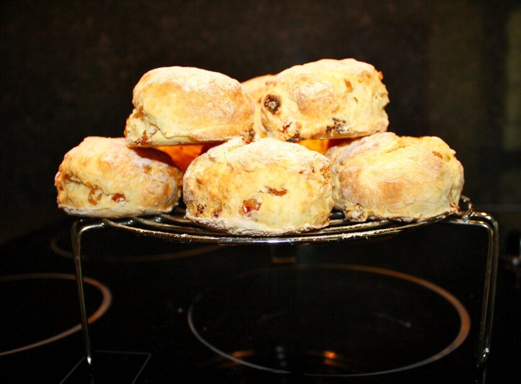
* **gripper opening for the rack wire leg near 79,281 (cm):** 0.3
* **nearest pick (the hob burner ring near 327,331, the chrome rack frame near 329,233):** chrome rack frame
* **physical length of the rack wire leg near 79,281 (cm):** 7.6
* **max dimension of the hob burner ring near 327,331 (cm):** 17.5
